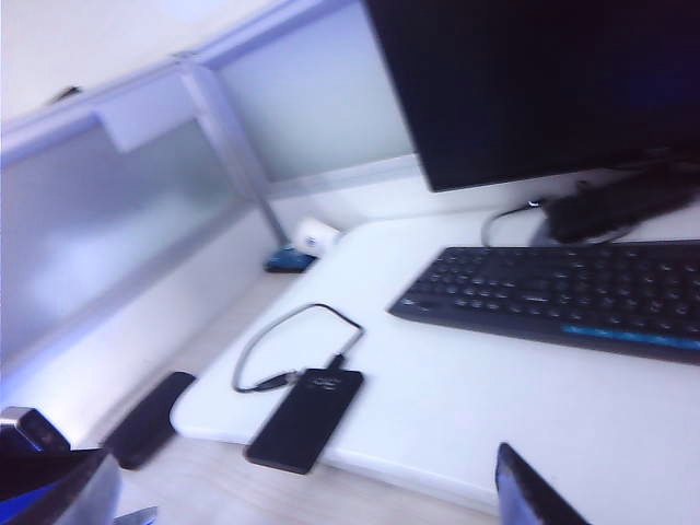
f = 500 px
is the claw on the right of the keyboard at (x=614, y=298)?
nope
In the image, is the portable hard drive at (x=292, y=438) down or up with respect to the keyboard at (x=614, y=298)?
down
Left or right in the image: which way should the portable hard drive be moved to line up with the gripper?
right
